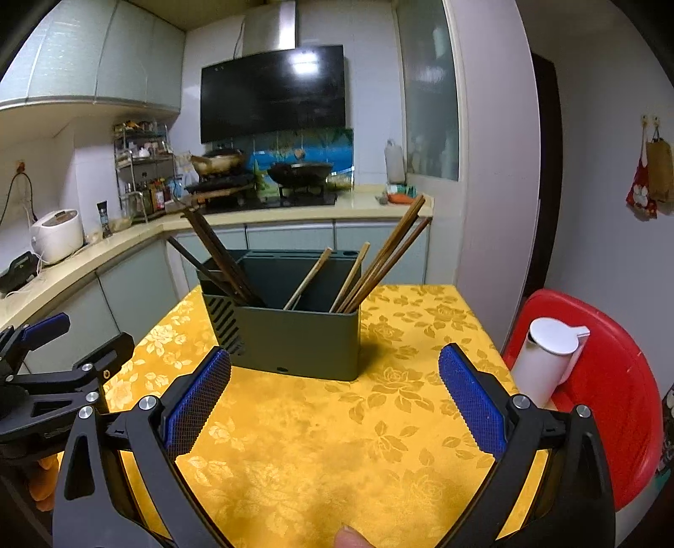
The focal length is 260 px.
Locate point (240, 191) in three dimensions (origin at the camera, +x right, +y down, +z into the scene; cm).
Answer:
(-46.2, -42.1, 117.5)

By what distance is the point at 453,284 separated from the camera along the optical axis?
2.598 ft

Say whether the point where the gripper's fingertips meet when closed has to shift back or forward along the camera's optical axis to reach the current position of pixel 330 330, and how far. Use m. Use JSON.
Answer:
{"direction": "forward", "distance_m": 0.174}

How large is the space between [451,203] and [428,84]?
0.562 m

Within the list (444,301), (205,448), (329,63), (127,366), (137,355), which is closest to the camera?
(205,448)

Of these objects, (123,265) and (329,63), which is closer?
(123,265)

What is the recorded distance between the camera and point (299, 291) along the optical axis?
0.333 m

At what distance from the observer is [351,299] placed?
305 millimetres

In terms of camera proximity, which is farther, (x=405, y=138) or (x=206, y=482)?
(x=405, y=138)

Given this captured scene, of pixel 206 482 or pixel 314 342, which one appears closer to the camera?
pixel 206 482

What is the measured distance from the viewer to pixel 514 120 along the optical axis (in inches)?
21.63

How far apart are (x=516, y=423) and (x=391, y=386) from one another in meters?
0.287

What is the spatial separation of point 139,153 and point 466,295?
5.608 feet

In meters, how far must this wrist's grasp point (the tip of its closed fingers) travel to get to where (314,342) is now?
0.193

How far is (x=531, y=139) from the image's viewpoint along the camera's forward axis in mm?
566

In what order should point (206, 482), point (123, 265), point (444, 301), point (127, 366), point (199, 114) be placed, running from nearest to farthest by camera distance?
point (206, 482)
point (127, 366)
point (444, 301)
point (123, 265)
point (199, 114)

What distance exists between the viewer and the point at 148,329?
907 mm

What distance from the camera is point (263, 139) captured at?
1350 millimetres

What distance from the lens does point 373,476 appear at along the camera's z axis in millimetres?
206

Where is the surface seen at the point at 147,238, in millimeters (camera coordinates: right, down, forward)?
(-801, -164, 895)

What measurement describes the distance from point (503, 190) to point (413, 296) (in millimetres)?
479

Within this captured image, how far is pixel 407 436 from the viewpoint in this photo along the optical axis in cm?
24.9

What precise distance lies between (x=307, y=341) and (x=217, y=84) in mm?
1544

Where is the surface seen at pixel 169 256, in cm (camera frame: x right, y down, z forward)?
(-79.8, -9.5, 107.4)

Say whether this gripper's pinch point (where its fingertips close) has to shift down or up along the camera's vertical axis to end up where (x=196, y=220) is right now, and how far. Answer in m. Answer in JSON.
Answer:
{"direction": "up", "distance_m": 0.097}

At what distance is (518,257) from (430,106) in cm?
67.9

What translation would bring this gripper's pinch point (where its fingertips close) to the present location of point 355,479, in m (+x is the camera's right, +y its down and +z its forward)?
(0.021, 0.170, 0.076)
